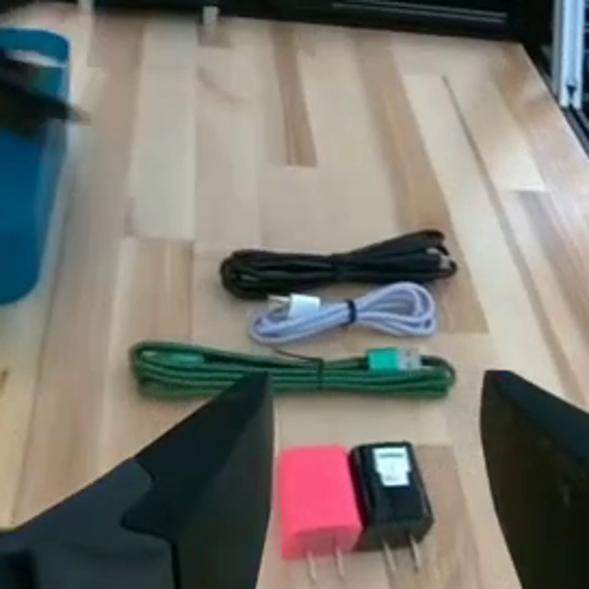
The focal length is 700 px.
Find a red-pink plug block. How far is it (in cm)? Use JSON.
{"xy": [319, 512], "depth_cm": 29.5}
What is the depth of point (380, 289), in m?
0.44
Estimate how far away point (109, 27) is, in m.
0.61
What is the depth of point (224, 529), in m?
0.07
